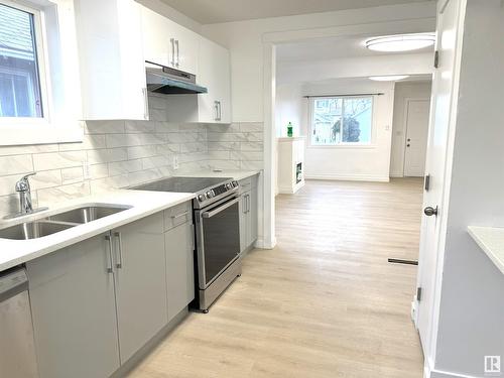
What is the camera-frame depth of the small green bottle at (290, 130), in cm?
752.3
